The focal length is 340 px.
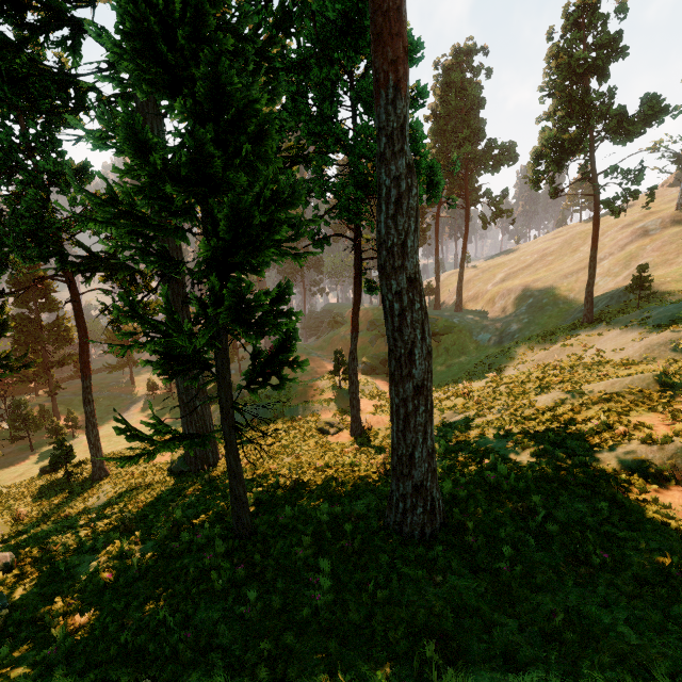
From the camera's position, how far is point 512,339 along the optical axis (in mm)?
39594

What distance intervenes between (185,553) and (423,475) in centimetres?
651

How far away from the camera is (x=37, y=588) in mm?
8648

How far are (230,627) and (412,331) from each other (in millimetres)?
6146

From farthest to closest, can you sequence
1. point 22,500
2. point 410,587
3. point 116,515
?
point 22,500, point 116,515, point 410,587

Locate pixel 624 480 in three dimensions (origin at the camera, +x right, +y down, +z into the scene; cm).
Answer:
(656, 321, 788)

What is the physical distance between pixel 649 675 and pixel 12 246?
2429 cm

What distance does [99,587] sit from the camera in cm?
757

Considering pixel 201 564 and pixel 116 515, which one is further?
pixel 116 515

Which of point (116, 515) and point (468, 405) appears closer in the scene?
point (116, 515)

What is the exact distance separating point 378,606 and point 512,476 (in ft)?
15.4

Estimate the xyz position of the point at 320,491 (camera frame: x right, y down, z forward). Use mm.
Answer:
(-647, 4691, 10609)

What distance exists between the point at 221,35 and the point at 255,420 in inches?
1035

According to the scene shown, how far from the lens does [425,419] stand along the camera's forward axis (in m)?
7.02

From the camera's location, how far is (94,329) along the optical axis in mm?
70750

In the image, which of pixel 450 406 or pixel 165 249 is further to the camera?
pixel 450 406

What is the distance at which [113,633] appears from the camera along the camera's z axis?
614cm

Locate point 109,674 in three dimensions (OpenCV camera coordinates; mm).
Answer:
(-3637, 5226, 5352)

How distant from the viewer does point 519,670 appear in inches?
169

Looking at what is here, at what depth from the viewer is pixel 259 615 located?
6008 millimetres

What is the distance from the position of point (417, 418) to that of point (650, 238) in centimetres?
5094

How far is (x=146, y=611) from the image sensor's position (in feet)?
22.0

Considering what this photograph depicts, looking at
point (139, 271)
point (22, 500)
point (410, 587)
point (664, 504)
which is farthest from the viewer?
point (22, 500)
